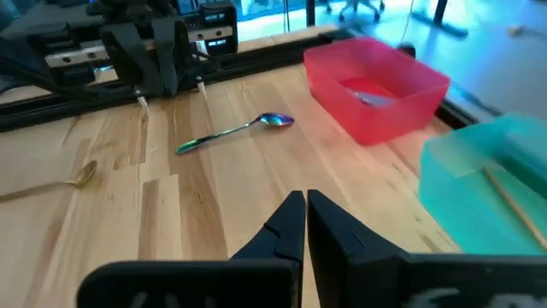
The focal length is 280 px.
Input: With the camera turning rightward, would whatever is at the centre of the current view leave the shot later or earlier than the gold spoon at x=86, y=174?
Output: Later
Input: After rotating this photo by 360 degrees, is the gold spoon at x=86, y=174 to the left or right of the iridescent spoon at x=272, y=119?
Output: Left
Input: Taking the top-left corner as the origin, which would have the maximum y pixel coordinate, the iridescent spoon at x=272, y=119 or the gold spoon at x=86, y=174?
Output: The gold spoon
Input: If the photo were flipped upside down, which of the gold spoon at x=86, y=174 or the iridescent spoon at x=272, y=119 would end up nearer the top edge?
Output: The gold spoon
